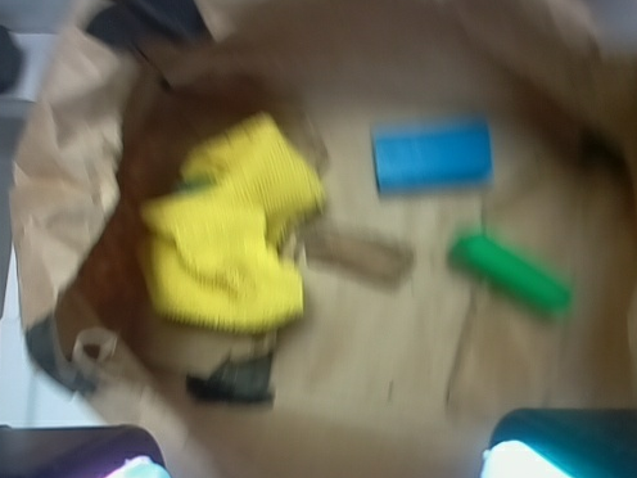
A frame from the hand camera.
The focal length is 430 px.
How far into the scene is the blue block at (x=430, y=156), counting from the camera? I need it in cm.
It's 22.0 centimetres away.
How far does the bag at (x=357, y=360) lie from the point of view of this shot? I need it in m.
Depth: 0.237 metres.
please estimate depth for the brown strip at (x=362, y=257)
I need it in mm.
It's about 227 millimetres away.
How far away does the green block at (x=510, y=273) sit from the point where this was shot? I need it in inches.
The green block at (x=510, y=273) sits about 8.0 inches away.
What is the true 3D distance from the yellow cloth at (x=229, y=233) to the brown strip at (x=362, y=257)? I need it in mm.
Around 76 millimetres.
